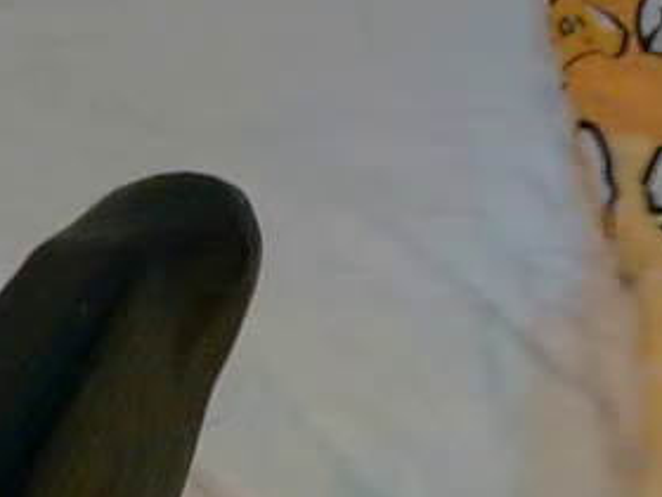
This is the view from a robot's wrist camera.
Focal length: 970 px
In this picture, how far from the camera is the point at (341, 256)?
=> The camera sees the point at (341, 256) at a depth of 0.462 m.
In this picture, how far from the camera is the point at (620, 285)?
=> The camera sees the point at (620, 285) at a depth of 0.421 m.
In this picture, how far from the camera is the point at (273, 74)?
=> The camera sees the point at (273, 74) at a depth of 0.621 m.
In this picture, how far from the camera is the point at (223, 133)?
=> The camera sees the point at (223, 133) at a depth of 0.567 m.
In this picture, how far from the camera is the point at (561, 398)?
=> The camera sees the point at (561, 398) at a depth of 0.376 m.
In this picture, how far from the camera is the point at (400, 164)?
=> The camera sees the point at (400, 164) at a depth of 0.520 m.
